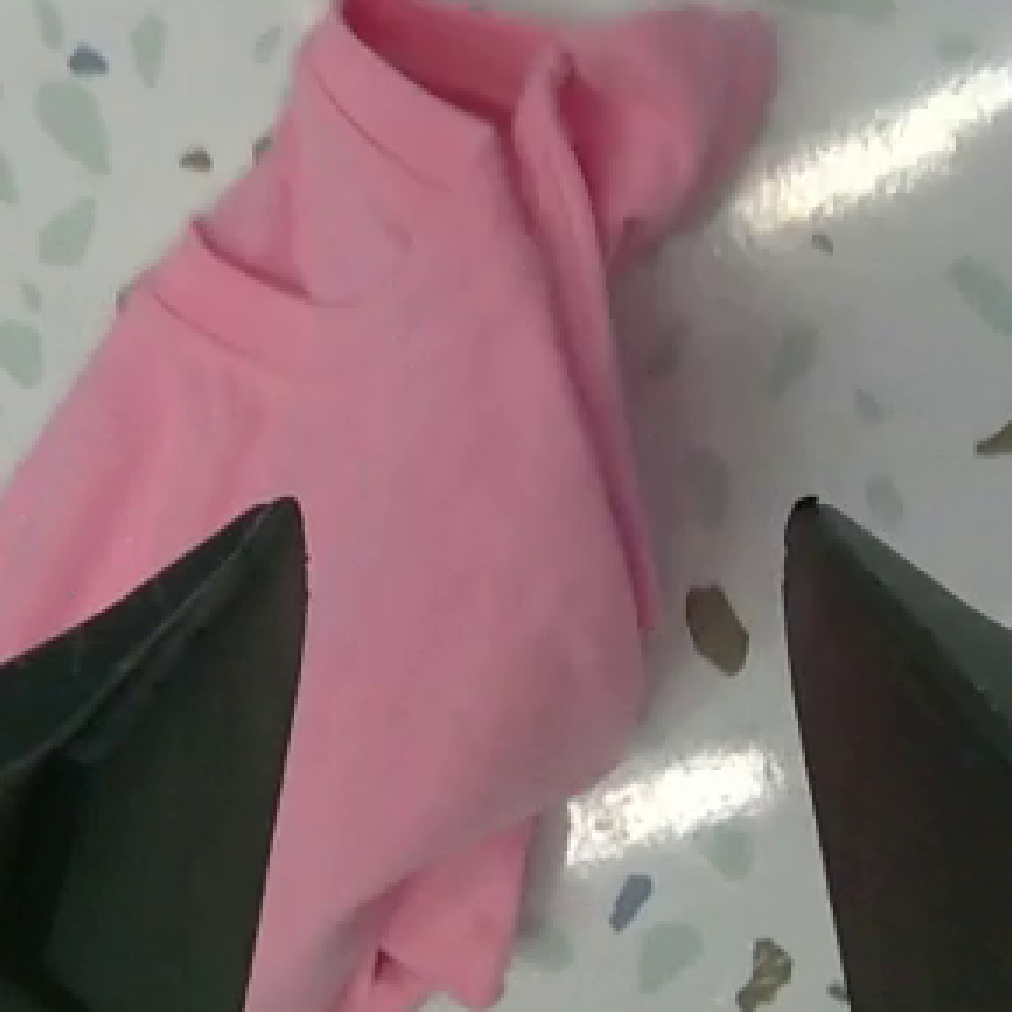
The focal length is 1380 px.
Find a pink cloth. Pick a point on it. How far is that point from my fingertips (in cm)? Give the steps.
Where the fingertips would meet: at (540, 534), depth ≈ 14.9 cm
Pink cloth: at (372, 337), depth ≈ 29.7 cm
Forward = object depth − fingertip depth = 29.7 − 14.9 = 14.8 cm
Right of the fingertips ≈ -3.7 cm
Down from the fingertips ≈ -2.4 cm
Straight-line distance = √(forward² + right² + down²) = √(14.8² + (-3.7)² + (-2.4)²) = 15.4 cm
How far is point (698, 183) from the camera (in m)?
0.28
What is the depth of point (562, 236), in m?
0.27
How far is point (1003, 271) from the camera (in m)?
0.27
